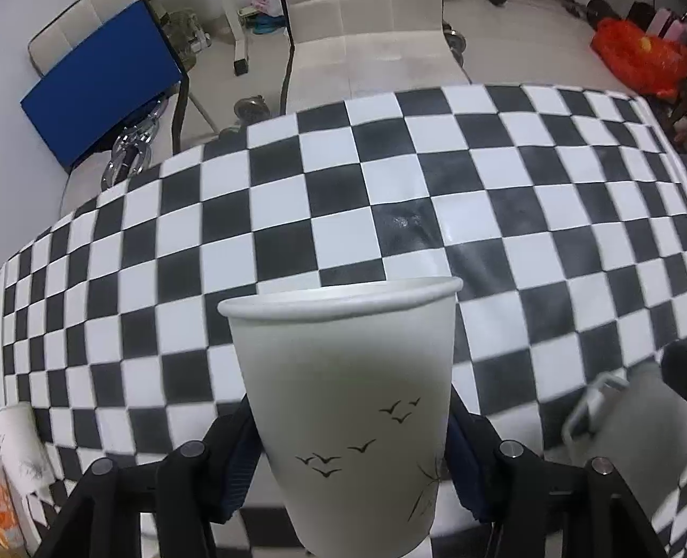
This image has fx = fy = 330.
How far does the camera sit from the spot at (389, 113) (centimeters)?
27.4 centimeters

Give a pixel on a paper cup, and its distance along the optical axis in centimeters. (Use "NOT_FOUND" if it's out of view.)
(348, 417), 7.0 centimeters

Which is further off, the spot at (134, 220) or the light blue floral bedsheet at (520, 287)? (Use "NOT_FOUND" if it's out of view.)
NOT_FOUND

